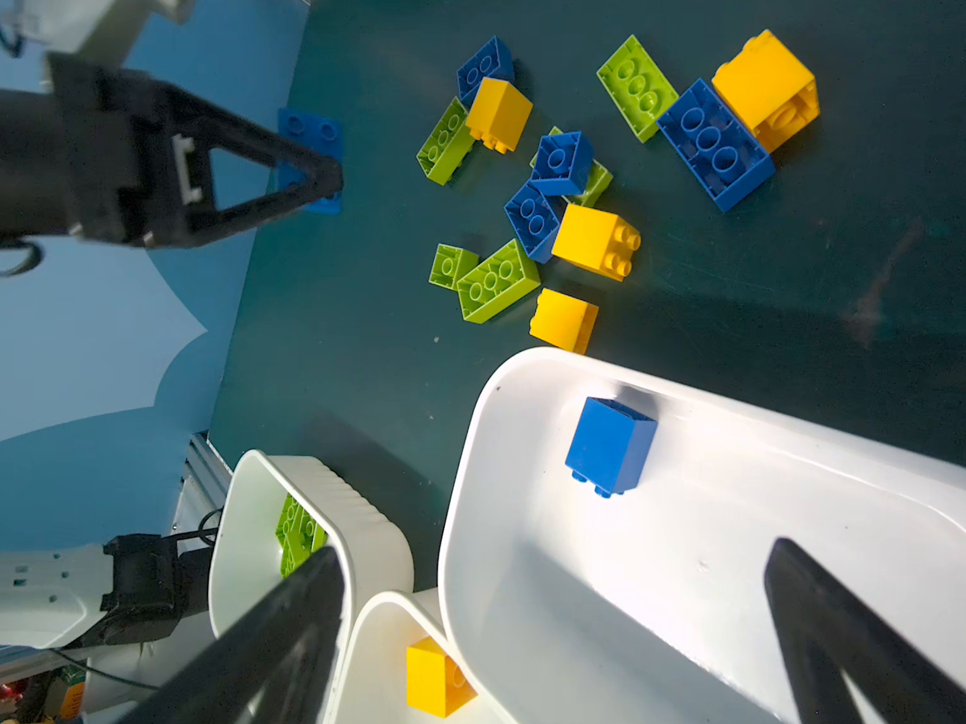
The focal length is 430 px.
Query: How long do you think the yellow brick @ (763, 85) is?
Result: 5 centimeters
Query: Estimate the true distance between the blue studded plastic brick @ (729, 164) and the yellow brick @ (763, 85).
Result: 4 centimeters
